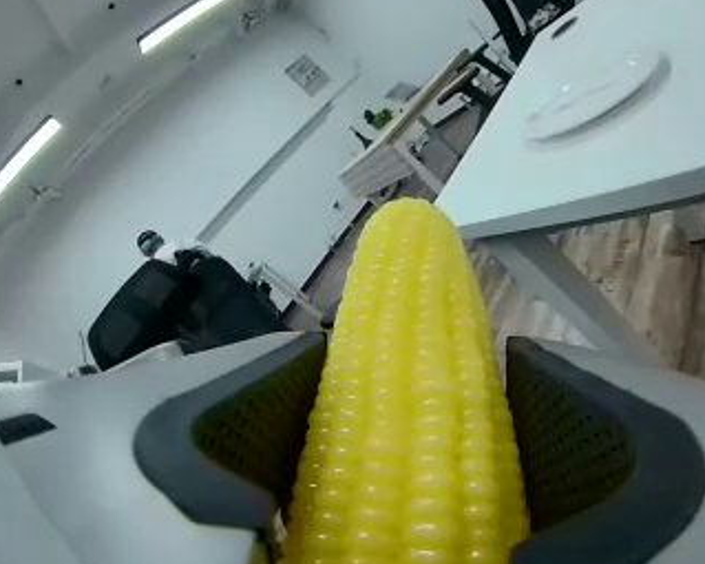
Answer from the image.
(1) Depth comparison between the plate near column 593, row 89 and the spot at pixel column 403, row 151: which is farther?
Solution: spot at pixel column 403, row 151
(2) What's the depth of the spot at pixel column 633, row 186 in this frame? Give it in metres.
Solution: 0.16
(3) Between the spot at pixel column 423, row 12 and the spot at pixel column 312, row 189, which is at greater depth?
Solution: spot at pixel column 312, row 189
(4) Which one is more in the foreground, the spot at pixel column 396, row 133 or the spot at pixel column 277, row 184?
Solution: spot at pixel column 396, row 133
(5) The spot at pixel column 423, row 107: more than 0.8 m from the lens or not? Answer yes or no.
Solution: Yes
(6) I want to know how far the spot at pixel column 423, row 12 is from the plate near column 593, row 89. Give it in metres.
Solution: 3.69
